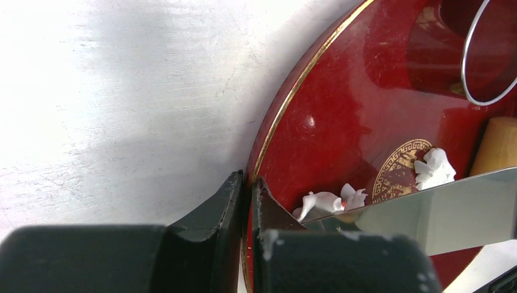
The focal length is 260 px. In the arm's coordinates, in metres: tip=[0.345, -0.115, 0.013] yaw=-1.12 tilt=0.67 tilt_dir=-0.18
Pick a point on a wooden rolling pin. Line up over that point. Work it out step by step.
Wooden rolling pin: pixel (496, 157)
Spot straight below the gripper: (245, 177)
Error right in the picture ≈ 0.225 m
Error up in the picture ≈ -0.017 m (as if seen from straight overhead; perspective puts the point's pixel above the landing spot)
Picture right, in the arm's axes = (cos(yaw), sin(yaw)) = (cos(-1.12), sin(-1.12)) = (0.436, -0.900)
Picture up, in the arm's axes = (-sin(yaw), cos(yaw)) = (0.900, 0.436)
Move = error right · picture right + error up · picture up = 0.225 · (0.436, -0.900) + (-0.017) · (0.900, 0.436) = (0.083, -0.210) m
New position = tip + move = (0.345, -0.115) + (0.083, -0.210) = (0.428, -0.325) m
Length of the move = √(0.083² + (-0.210)²) = 0.226 m
Lined up already (within 0.02 m)? 0.226 ≥ 0.02, so no
